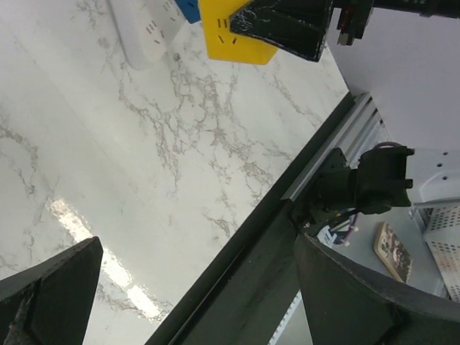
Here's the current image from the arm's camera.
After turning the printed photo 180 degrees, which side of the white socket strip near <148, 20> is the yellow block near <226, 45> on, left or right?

left

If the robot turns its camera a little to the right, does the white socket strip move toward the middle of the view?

no

